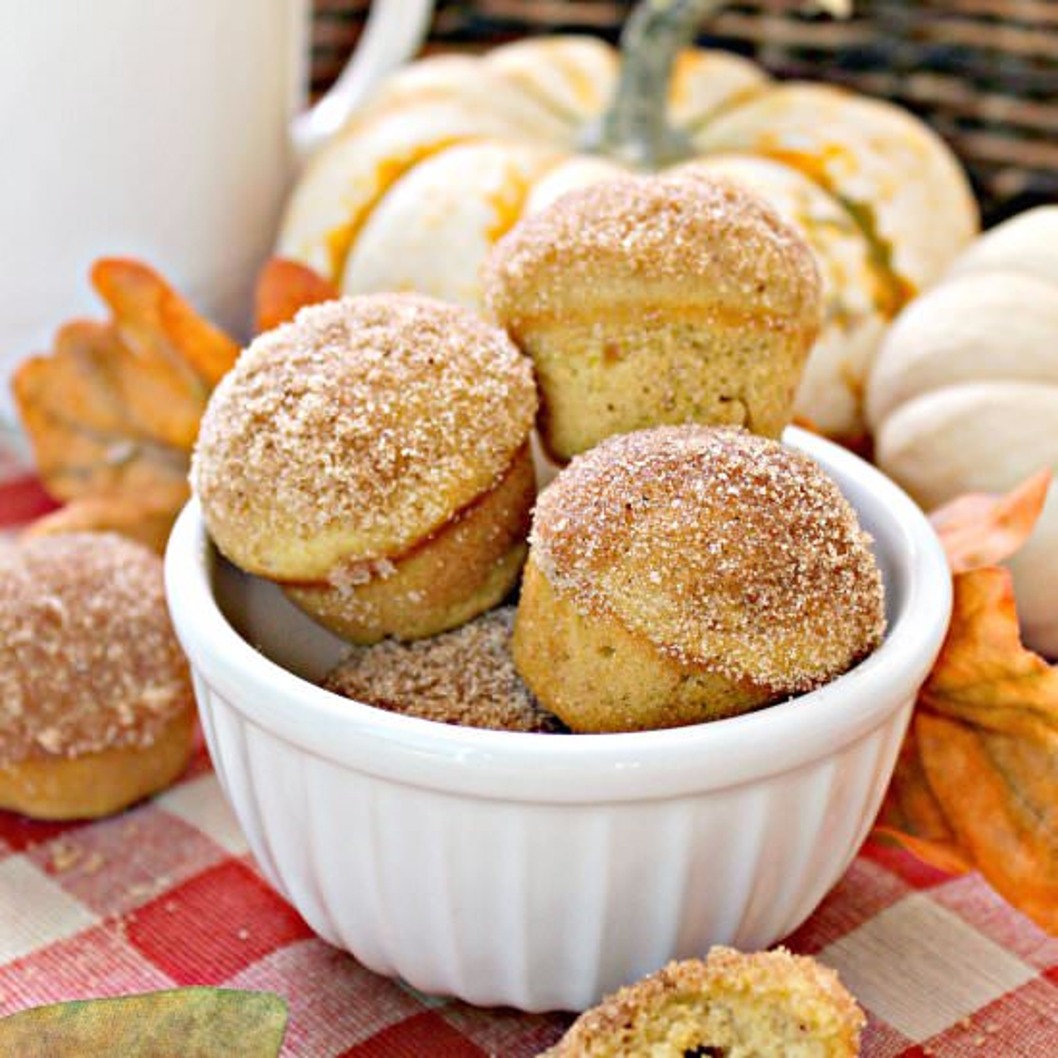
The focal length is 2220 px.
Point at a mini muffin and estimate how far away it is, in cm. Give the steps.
Pixel: (691, 579)
Endpoints: (518, 618), (868, 545)
Size in the image = sqrt((868 - 518)^2 + (618 - 545)^2) = 358 px
Actual size: about 4.3 cm
Depth = focal length * actual size / size in the image = 2220 * 4.3 / 358 = 26.7 cm
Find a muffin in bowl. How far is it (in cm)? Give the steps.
Pixel: (374, 464)
Endpoints: (277, 329), (481, 610)
Size in the image = sqrt((481 - 277)^2 + (610 - 329)^2) = 347 px
Actual size: about 4.4 cm
Depth = focal length * actual size / size in the image = 2220 * 4.4 / 347 = 28.1 cm
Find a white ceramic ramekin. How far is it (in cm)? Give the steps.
Pixel: (547, 805)
Endpoints: (235, 805), (887, 781)
Size in the image = sqrt((887 - 235)^2 + (805 - 781)^2) = 652 px
Actual size: about 7.9 cm
Depth = focal length * actual size / size in the image = 2220 * 7.9 / 652 = 26.9 cm
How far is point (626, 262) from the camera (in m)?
0.291
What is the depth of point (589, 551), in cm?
26.7
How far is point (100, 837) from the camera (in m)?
0.327
